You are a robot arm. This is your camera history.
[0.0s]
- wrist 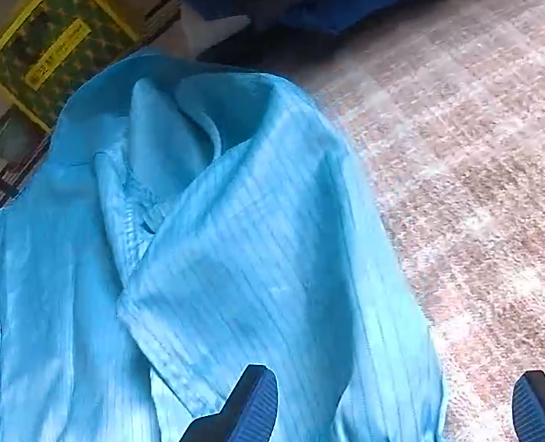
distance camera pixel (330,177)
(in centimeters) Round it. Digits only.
19
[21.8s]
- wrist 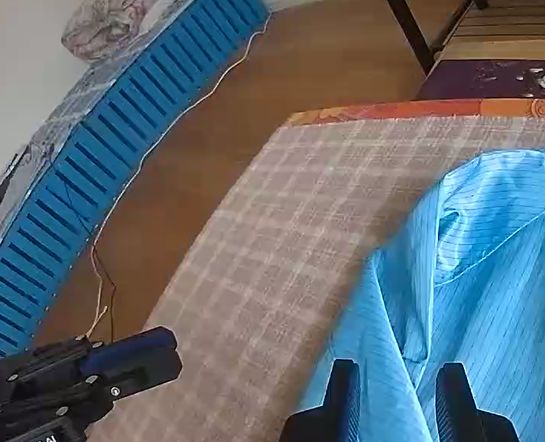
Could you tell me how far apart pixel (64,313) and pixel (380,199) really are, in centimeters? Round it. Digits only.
138
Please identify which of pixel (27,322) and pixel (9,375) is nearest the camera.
pixel (9,375)
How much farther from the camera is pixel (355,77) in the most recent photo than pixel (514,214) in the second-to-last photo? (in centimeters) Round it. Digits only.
104
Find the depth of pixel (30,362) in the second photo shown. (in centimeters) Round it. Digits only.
22
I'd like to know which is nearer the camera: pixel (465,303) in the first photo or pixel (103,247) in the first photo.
pixel (465,303) in the first photo
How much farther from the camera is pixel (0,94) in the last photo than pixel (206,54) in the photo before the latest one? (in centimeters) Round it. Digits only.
184
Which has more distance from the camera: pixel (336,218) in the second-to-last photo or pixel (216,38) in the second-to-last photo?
pixel (216,38) in the second-to-last photo
